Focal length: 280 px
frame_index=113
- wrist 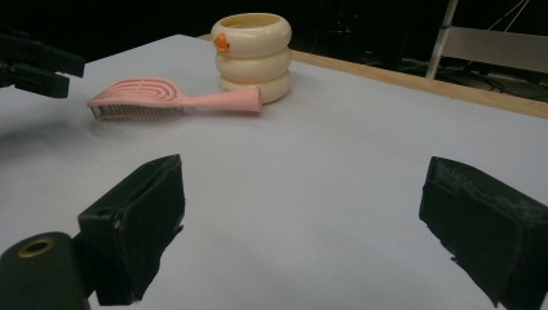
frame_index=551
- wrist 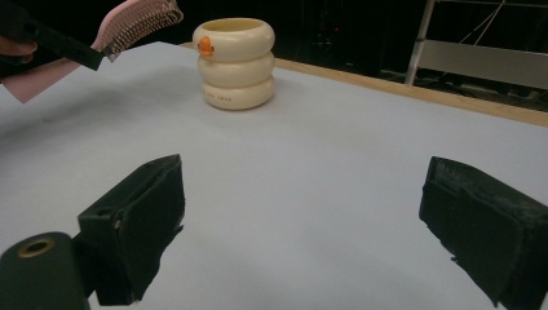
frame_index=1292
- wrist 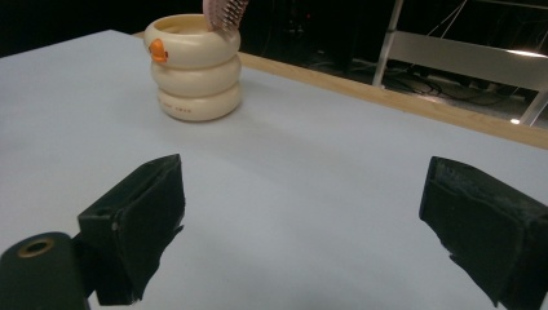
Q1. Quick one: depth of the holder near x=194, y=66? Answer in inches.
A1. 11.2 inches.

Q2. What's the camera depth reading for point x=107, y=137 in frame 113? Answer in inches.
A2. Depth: 13.2 inches.

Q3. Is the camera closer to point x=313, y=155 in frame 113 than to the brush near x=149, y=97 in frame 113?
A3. Yes

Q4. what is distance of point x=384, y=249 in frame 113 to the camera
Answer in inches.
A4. Point x=384, y=249 in frame 113 sits about 8.0 inches away.

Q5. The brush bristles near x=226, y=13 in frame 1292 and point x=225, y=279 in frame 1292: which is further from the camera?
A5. It's the brush bristles near x=226, y=13 in frame 1292.

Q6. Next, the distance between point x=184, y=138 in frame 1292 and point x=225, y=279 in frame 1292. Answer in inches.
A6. approx 6.6 inches

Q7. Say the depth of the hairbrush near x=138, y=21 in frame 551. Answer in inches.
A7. The camera is 13.6 inches from the hairbrush near x=138, y=21 in frame 551.

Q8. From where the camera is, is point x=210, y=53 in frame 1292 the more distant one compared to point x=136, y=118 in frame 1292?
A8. No

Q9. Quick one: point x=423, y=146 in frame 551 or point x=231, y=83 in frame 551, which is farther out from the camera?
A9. Point x=231, y=83 in frame 551 is further.

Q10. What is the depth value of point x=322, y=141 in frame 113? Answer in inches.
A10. I'd say 12.2 inches.

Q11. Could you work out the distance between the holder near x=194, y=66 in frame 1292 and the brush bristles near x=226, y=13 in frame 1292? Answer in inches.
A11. I get 2.4 inches.

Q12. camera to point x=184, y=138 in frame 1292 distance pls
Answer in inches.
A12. I'd say 12.0 inches.

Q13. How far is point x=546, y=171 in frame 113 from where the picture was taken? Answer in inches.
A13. Estimated at 10.0 inches.

